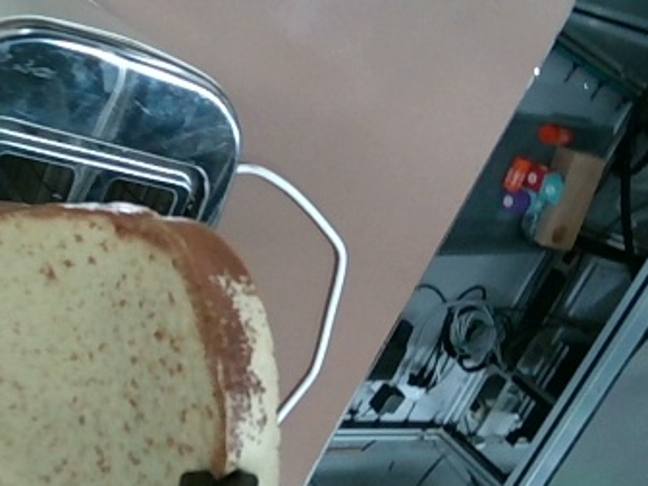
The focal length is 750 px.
Prompt: what is distance of the slice at x=93, y=378 to the camera
Response: The depth is 178 mm.

Prompt: what is distance of point x=134, y=274 to the camera
Response: The depth is 168 mm.

Prompt: what is distance of point x=344, y=404 to the camera
Response: The depth is 823 mm.

Prompt: what is distance of point x=41, y=66 to the camera
Response: The depth is 285 mm.

Prompt: what is distance of point x=170, y=126 to the camera
Response: The depth is 332 mm.

Prompt: what is distance of point x=147, y=203 to the camera
Response: The depth is 347 mm.

Prompt: Is point x=284, y=238 further away from the camera than point x=120, y=218?
Response: yes

